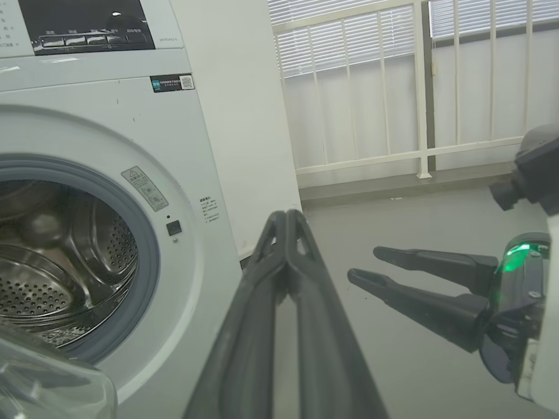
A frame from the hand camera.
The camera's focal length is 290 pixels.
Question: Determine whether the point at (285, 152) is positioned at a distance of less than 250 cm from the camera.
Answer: yes

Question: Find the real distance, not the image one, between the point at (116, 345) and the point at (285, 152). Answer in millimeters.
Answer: 1017

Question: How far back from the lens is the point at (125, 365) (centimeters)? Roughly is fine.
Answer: 49

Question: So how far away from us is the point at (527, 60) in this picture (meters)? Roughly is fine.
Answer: 1.47

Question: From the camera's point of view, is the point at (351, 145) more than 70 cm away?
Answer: yes

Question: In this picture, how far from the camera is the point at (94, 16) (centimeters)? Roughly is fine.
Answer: 38

